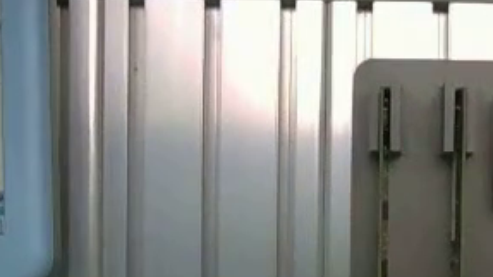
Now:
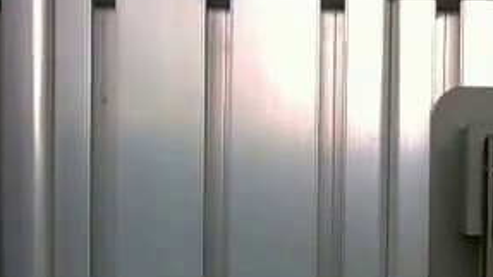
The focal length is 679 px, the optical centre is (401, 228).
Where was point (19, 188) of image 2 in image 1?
[80, 127]
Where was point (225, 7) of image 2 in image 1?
[217, 6]
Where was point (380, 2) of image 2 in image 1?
[319, 3]
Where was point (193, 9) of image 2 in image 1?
[196, 8]
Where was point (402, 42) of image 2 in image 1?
[334, 29]
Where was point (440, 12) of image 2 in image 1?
[360, 10]
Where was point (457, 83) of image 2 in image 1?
[369, 56]
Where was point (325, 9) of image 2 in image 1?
[283, 8]
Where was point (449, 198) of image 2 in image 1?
[364, 132]
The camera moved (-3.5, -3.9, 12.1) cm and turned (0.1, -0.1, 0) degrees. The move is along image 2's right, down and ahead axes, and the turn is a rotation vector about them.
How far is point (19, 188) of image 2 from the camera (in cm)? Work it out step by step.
Match in image 1: (80, 127)
Lens distortion: small
With the camera's turn undone = (80, 127) rotated by (-0.1, 0.1, 0) degrees = (82, 128)
Shift in x = 82 - 19 = 63 px
Pixels from centre = 82 - 401 = -319 px
Depth = (focal length * move right - pixels from centre * move ahead) / shift = (679 * (-3.5) - (-319) * 12.1) / 63 = (-2376.5 - (-3859.9)) / 63 = 1483.4 / 63 = 23.5 cm
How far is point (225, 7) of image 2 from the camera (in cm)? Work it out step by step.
Match in image 1: (217, 6)
Lens distortion: small
With the camera's turn undone = (217, 6) rotated by (-0.1, 0.1, 0) degrees = (218, 7)
Shift in x = 218 - 225 = -7 px, too small to triangulate
Estimated depth ≈ 23.8 cm
